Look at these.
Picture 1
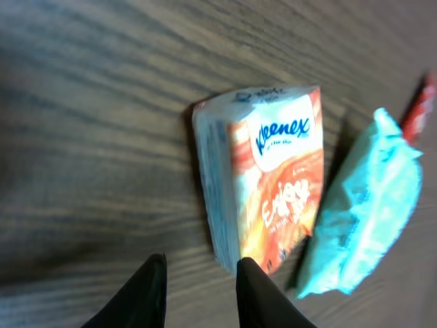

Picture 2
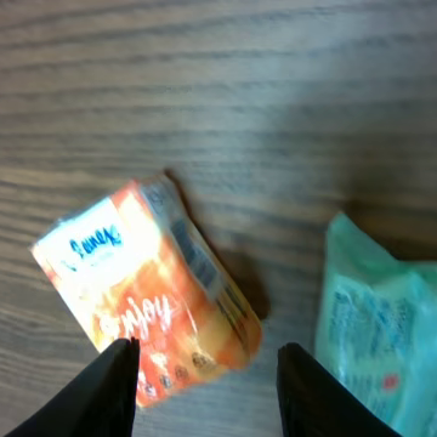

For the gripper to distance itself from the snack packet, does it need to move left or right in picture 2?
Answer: Right.
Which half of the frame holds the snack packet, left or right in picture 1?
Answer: Right.
